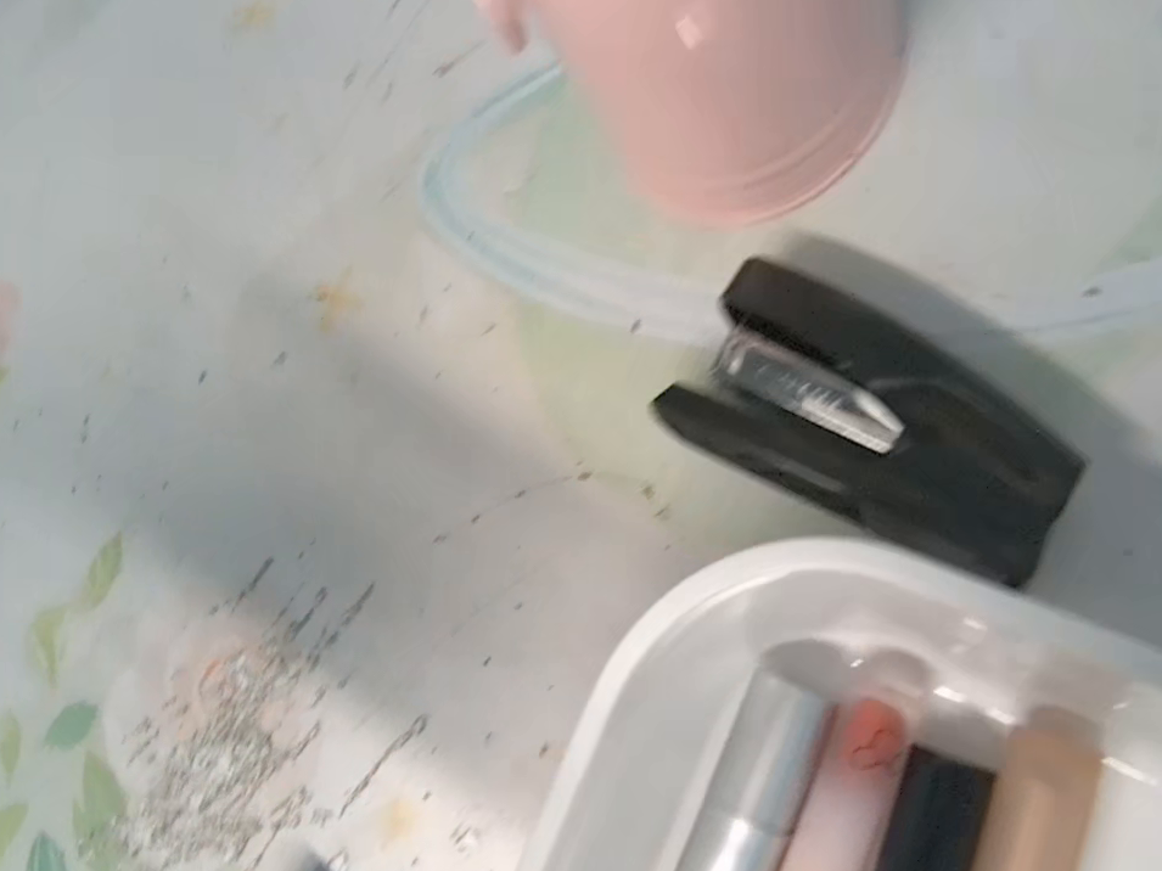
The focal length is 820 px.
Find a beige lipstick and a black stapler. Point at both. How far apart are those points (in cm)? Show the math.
Beige lipstick: pixel (1043, 796), depth ≈ 18.4 cm
Black stapler: pixel (831, 405), depth ≈ 20.5 cm
Gap across the image ≈ 9.5 cm
Depth gap = 20.5 - 18.4 = 2.1 cm
Straight-line distance = sqrt(gap across the image^2 + depth gap^2) = sqrt(9.5^2 + 2.1^2) = 9.7 cm
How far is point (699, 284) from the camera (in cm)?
25.3
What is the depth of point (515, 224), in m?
0.28
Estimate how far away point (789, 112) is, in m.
0.21
